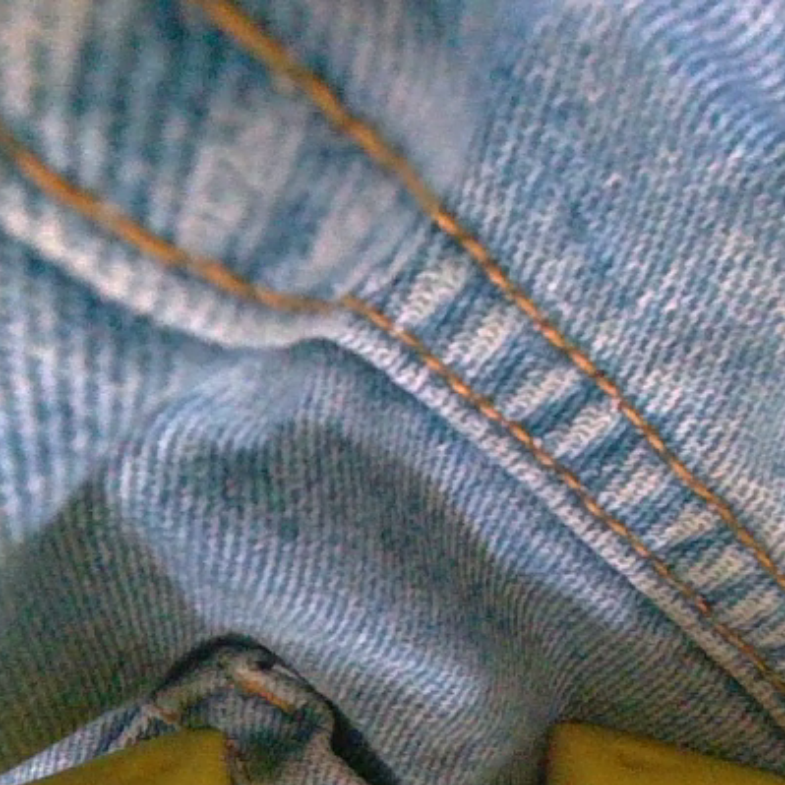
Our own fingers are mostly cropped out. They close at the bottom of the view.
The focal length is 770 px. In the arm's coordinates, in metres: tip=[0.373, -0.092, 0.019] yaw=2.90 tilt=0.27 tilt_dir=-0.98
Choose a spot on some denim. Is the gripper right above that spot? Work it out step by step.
Denim: at (378, 392)
Spot straight below the gripper: (391, 764)
Error right in the image ≈ 0.001 m
Error up in the image ≈ 0.047 m
Image right, in the arm's axes = (cos(yaw), sin(yaw)) = (cos(2.90), sin(2.90)) = (-0.971, 0.239)
Image up, in the arm's axes = (-sin(yaw), cos(yaw)) = (-0.239, -0.971)
Move = error right × image right + error up × image up = 0.001 × (-0.971, 0.239) + 0.047 × (-0.239, -0.971) = (-0.012, -0.045) m
Goal = tip + move = (0.373, -0.092) + (-0.012, -0.045) = (0.361, -0.137) m
Length of the move = √((-0.012)² + (-0.045)²) = 0.047 m
Lined up (within 0.02 m)? 0.047 ≥ 0.02, so no
